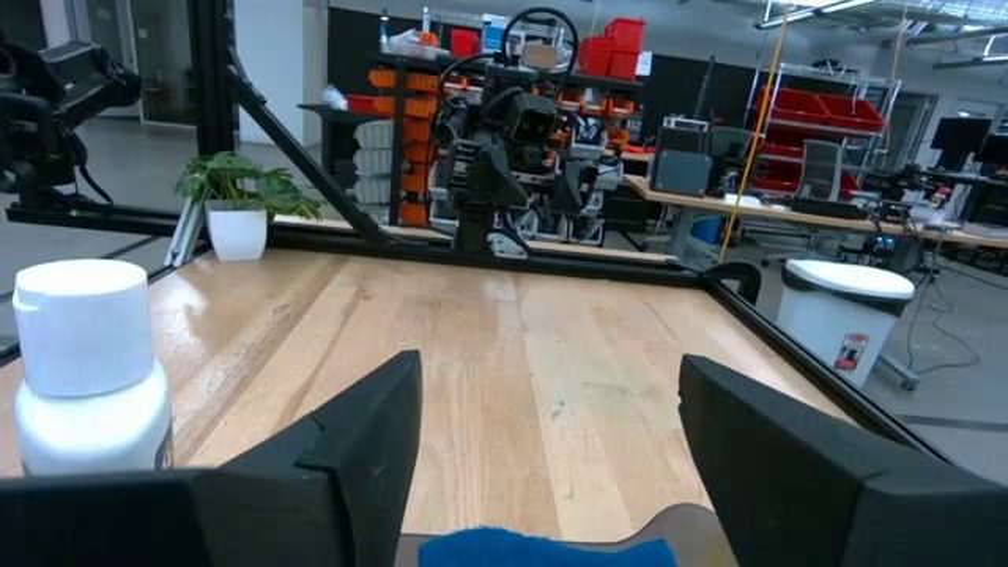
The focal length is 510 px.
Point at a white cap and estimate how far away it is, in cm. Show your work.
Position in the image: (82, 312)
Endpoints: (76, 261), (90, 394)
Span in pixels = sqrt((90 - 76)**2 + (394 - 261)**2) = 134 px
Actual span ~ 3.4 cm
Distance from the camera = focal length * actual span / span in pixels = 510 * 3.4 / 134 = 12.9 cm
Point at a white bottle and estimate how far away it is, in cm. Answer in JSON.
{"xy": [92, 407], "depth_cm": 12.8}
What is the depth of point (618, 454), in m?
0.387
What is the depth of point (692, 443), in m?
0.099
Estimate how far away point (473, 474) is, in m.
0.345
